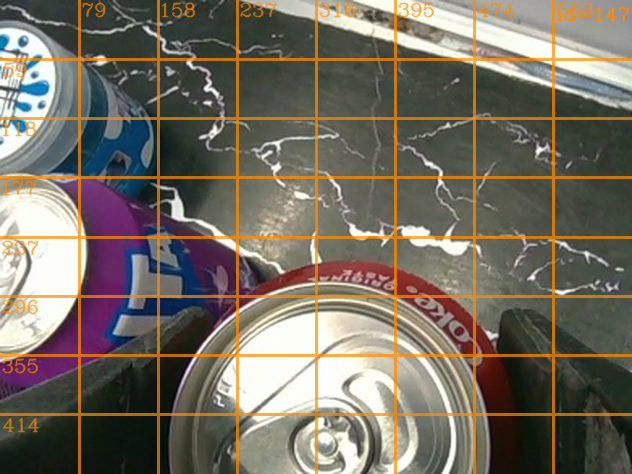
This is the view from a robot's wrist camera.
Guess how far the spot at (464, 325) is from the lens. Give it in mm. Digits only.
118

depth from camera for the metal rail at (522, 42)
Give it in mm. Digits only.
290

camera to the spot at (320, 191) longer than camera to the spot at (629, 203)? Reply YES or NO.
YES

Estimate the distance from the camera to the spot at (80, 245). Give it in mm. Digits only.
183

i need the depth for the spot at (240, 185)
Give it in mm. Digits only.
301

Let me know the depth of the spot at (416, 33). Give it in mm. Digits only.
312

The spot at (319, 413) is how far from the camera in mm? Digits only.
111

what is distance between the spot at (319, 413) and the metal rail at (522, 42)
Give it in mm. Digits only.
237

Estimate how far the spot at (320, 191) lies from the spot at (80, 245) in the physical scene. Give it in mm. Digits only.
126

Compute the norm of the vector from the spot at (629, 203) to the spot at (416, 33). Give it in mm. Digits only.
134

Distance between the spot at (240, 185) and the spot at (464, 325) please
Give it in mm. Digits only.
197

